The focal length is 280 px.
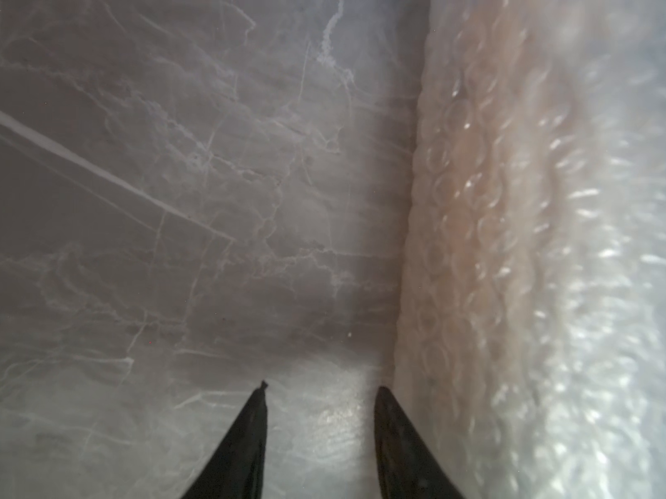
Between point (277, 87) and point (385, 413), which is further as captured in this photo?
point (277, 87)

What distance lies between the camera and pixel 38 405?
0.123 m

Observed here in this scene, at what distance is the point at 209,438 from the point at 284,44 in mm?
164

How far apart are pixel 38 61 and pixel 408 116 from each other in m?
0.159

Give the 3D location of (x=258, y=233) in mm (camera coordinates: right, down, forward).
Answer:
(-32, -7, 120)

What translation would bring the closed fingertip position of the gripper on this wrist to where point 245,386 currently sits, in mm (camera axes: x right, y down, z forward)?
(-36, 8, 28)

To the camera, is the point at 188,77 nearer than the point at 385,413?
No

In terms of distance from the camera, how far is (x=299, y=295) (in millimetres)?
122

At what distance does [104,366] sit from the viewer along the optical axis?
0.122m

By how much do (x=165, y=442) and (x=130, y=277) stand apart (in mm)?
71

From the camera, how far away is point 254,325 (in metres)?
0.122

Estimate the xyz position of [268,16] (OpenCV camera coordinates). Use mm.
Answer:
(-27, -92, 115)

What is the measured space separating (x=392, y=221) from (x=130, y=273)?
0.116 metres

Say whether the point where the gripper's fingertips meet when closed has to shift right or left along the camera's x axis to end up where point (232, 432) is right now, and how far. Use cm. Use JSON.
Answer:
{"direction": "left", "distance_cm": 2.4}

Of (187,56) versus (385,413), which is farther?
(187,56)

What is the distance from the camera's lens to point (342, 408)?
125 millimetres

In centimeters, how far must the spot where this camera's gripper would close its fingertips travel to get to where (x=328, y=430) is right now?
3.9

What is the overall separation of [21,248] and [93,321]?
0.043 m

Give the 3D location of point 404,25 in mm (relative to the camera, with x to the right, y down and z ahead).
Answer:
(30, -87, 116)

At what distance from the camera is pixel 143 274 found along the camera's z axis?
4.74 inches

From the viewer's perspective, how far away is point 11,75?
11.5 cm

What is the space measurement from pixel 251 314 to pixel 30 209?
106 mm

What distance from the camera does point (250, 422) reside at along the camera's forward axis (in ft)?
0.249

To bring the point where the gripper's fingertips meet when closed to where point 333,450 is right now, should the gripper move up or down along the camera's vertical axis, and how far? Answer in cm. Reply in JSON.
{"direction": "down", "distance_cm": 3.5}

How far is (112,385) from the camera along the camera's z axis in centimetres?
12.3
